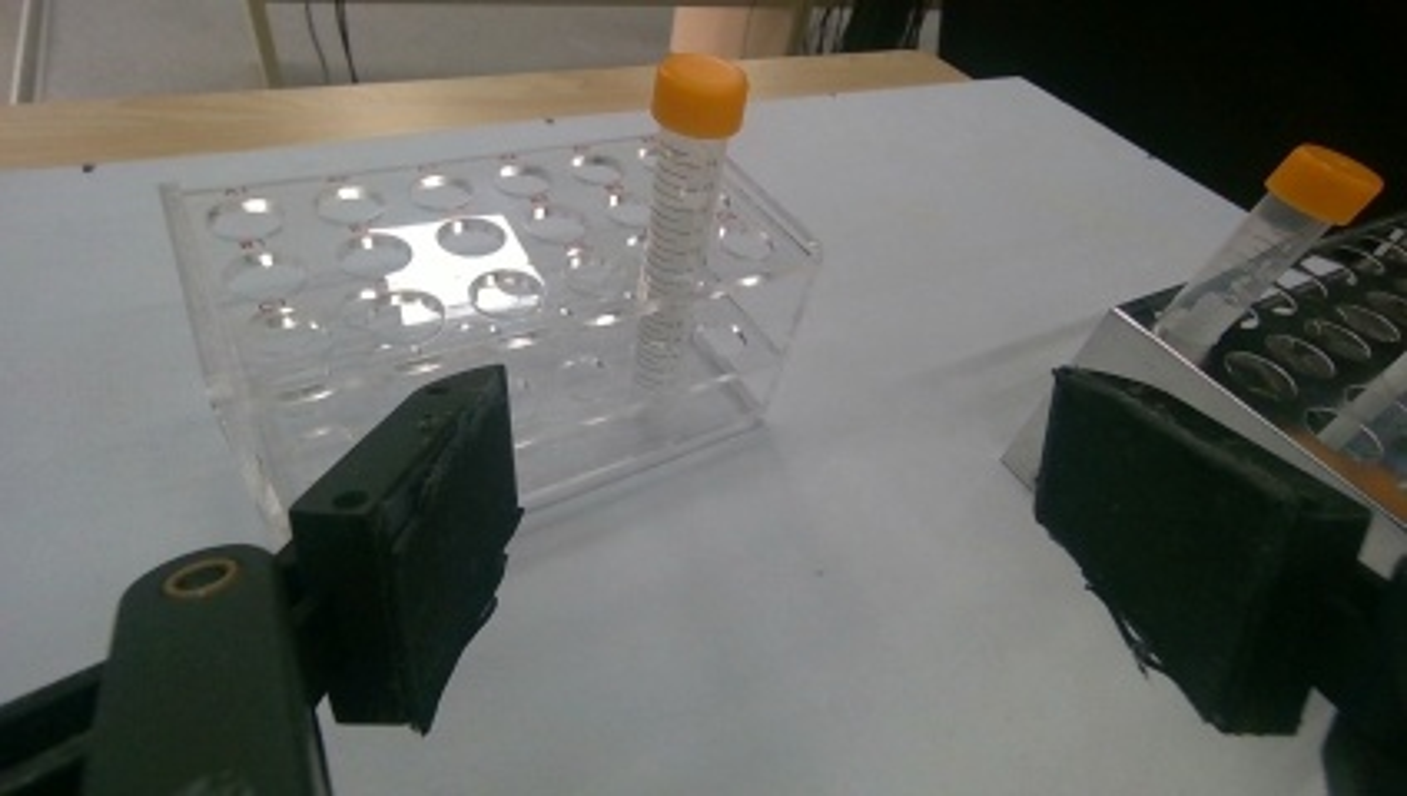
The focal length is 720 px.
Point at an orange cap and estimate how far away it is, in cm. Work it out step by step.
Position in the image: (701, 84)
Endpoints: (654, 87), (745, 105)
Apparent span = sqrt((745 - 654)**2 + (105 - 87)**2) = 93 px
True span ~ 2.0 cm
Depth = focal length * true span / apparent span = 720 * 2.0 / 93 = 15.5 cm
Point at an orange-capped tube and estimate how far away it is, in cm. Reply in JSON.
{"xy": [1322, 187], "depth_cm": 17.3}
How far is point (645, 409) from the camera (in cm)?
22.2
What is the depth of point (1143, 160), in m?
0.49
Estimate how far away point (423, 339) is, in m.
0.16
